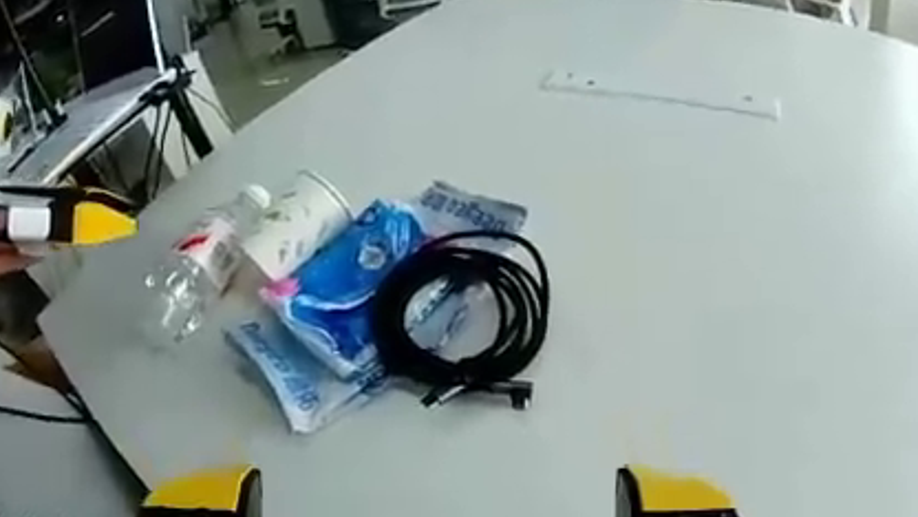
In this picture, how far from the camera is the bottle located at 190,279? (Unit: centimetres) 34.4 cm
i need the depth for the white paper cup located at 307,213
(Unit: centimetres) 34.1 cm
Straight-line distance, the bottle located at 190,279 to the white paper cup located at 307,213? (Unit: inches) 4.5 in
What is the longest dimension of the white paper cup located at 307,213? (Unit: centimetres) 8.3 cm
